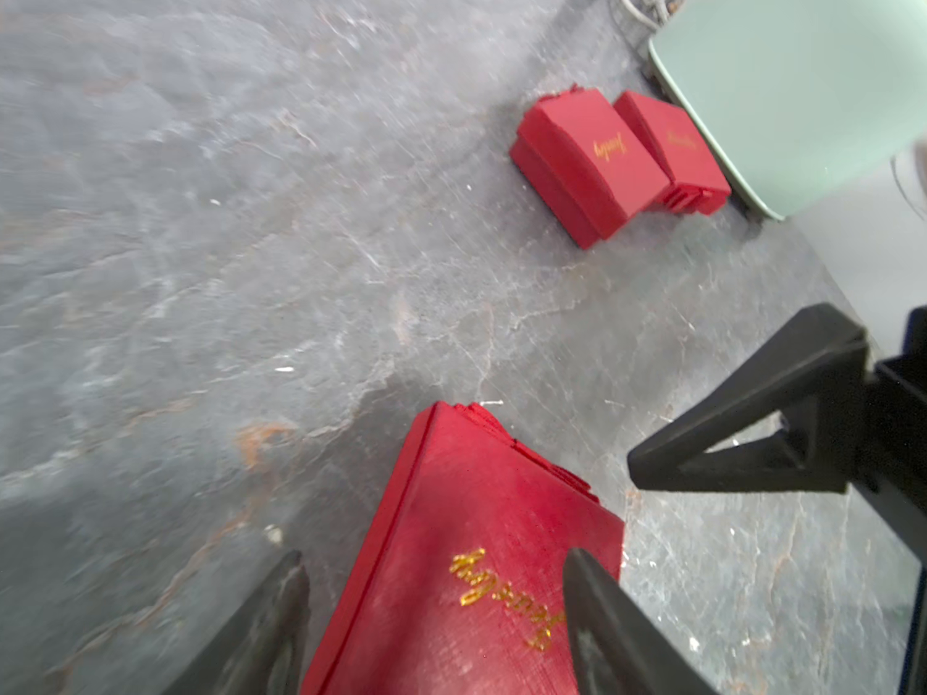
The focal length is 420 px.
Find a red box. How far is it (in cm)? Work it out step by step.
Position in the image: (580, 155)
Opposite edges: (537, 102), (629, 219)
Span in the image = √((629 - 537)² + (219 - 102)²) = 149 px
Actual span ≈ 8.4 cm
Depth = focal length × actual span / span in the image = 420 × 8.4 / 149 = 23.7 cm
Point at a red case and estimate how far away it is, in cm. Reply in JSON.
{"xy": [448, 619], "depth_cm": 11.3}
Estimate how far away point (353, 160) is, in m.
0.212
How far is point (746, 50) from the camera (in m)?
0.374
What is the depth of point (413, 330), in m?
0.189
